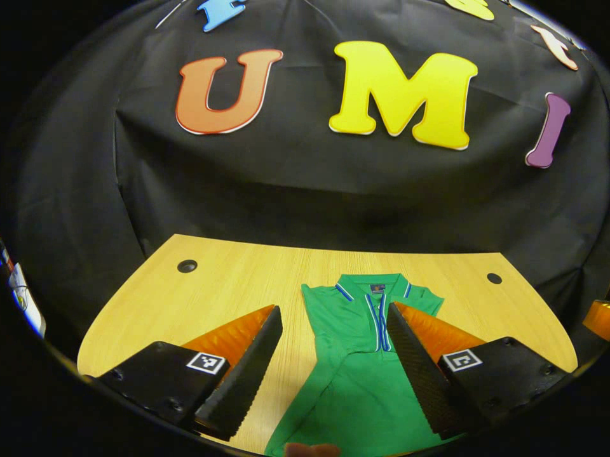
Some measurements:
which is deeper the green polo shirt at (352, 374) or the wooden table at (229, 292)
Of the green polo shirt at (352, 374) and the wooden table at (229, 292), the camera is farther from the wooden table.
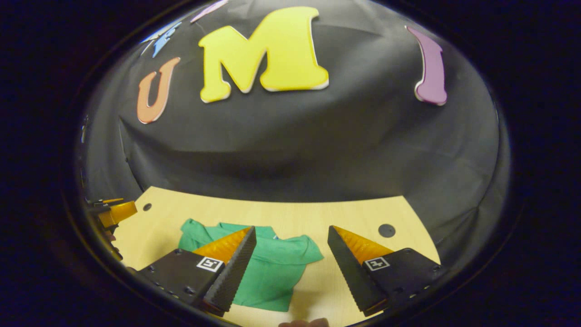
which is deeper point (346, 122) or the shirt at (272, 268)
Of point (346, 122) and the shirt at (272, 268), the camera is farther from point (346, 122).
